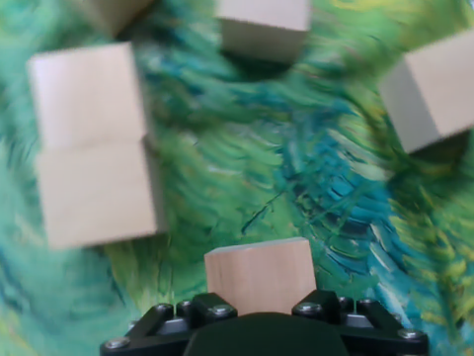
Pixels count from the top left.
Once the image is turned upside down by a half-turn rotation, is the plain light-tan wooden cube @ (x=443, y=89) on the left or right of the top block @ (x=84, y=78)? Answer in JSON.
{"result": "left"}
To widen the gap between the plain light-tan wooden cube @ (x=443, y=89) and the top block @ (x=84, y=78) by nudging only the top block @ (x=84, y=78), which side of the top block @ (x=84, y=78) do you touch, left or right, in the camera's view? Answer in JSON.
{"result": "right"}
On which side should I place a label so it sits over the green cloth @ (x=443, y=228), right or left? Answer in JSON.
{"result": "right"}
